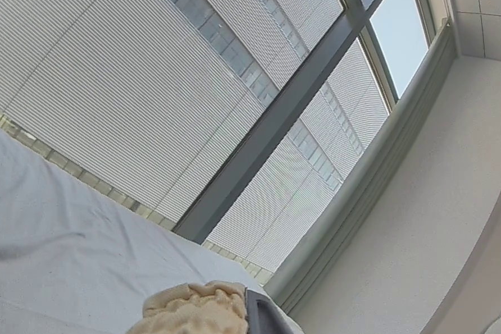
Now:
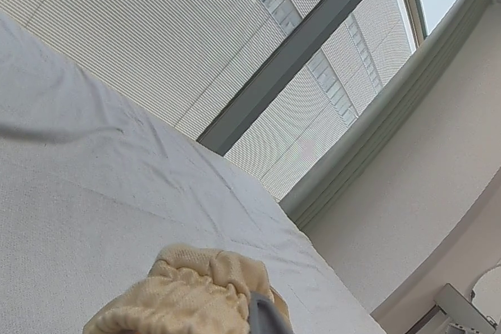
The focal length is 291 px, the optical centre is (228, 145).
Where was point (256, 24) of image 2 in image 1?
[235, 99]
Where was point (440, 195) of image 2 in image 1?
[434, 255]
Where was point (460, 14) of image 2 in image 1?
[428, 72]
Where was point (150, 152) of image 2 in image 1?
[117, 253]
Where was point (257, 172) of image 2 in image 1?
[242, 251]
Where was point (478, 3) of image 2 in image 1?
[445, 59]
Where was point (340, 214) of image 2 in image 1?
[333, 287]
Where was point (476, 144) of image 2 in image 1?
[465, 198]
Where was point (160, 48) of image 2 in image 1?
[133, 133]
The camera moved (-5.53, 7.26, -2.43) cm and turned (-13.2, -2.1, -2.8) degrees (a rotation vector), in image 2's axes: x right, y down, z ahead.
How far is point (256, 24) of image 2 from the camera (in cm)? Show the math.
In image 1: (235, 99)
Lens distortion: too large to triangulate
Depth ~ 134.3 cm
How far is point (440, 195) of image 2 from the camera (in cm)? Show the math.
In image 1: (434, 255)
Lens distortion: too large to triangulate
Depth ~ 165.6 cm
